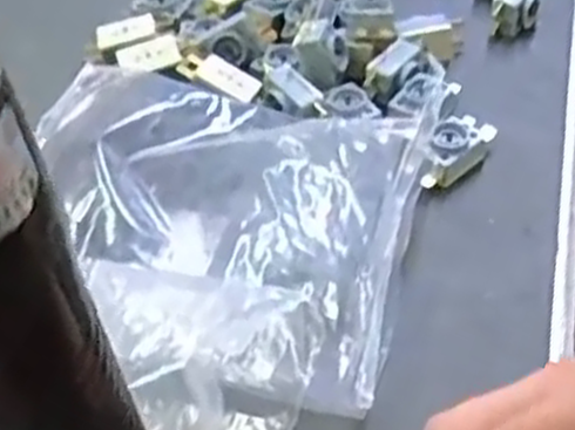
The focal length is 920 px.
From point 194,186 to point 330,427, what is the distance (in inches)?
6.31

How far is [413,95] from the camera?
0.535 metres

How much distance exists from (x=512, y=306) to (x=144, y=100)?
23.6 cm

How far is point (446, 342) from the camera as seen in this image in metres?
0.455

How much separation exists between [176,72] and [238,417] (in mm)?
226

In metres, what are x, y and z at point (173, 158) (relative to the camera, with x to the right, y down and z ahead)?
(-0.061, -0.031, 0.501)

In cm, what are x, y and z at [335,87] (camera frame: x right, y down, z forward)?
(2.8, -7.6, 54.5)

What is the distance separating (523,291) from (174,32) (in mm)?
286

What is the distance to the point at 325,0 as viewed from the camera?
593 millimetres

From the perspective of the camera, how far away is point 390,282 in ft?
1.464

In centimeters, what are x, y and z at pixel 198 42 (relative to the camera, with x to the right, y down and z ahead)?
(-5.6, -10.9, 58.0)

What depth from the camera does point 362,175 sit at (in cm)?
51.8

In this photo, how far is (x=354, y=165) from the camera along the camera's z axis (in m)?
0.523

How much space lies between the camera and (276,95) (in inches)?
21.30

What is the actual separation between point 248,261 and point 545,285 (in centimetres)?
15.0

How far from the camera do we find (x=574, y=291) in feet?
1.665

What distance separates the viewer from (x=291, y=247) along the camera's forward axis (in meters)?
0.435

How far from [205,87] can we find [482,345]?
0.219 meters
